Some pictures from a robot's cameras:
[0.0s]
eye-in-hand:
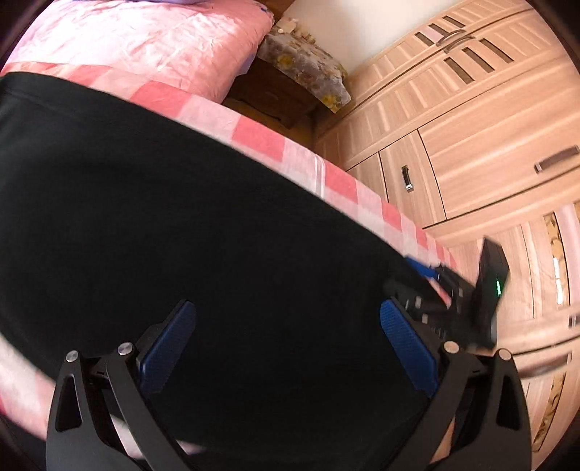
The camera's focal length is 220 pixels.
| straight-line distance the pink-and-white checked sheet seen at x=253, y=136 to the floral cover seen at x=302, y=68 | 38.8 inches |
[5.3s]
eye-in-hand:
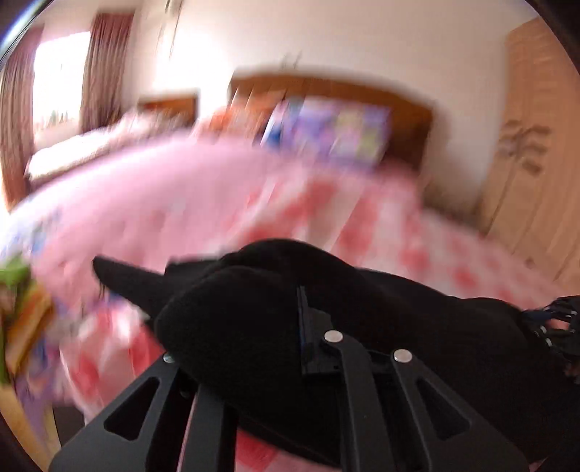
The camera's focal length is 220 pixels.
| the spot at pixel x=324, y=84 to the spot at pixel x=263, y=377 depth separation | 53.3 inches |
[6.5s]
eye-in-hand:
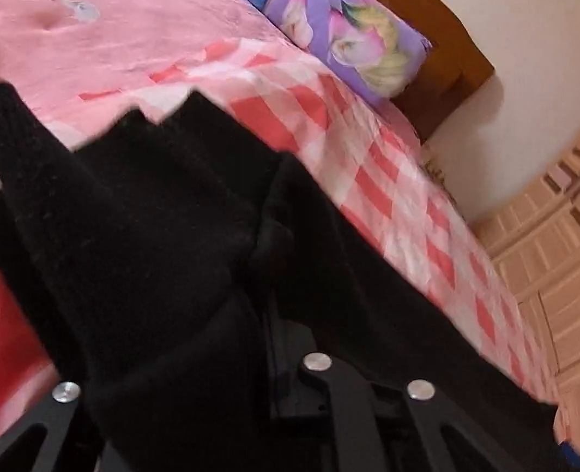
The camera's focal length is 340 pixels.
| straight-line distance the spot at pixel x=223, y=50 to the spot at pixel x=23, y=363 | 18.4 inches |
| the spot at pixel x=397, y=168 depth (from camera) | 18.5 inches |
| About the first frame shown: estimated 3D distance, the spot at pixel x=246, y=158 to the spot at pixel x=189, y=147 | 2.3 inches |
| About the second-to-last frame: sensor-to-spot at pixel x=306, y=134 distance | 43.2 inches |
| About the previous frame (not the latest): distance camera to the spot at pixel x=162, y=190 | 25.6 inches |
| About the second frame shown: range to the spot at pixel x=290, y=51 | 56.7 inches |
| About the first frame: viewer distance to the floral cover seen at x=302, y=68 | 34.3 inches |
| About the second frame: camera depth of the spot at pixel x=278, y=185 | 22.7 inches |
